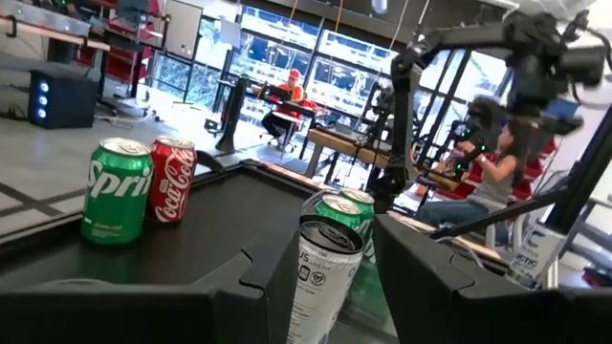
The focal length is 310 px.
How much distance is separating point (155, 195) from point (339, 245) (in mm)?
349

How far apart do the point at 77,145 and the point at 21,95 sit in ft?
3.722

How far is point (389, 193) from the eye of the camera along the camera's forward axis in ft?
2.416

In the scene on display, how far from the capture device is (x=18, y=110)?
3374mm

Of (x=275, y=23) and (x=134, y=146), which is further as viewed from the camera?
(x=275, y=23)

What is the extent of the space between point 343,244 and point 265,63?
15.997 feet

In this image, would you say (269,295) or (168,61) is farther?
(168,61)

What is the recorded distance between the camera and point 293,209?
0.719 m

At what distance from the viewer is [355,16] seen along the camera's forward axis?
4451 millimetres

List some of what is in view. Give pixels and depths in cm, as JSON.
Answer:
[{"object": "silver can", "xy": [320, 272], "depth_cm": 21.9}]

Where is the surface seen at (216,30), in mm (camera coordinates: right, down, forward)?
(-1413, -2220, 4693)

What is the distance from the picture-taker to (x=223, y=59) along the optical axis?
4.768 metres

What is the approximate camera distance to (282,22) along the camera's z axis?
4580 millimetres

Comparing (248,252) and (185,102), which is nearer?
(248,252)

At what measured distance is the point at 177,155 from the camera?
0.460 metres

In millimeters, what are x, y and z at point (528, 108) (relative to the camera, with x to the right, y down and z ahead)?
(397, -122, 556)

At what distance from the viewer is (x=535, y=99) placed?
0.544 m

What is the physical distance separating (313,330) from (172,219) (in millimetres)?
346
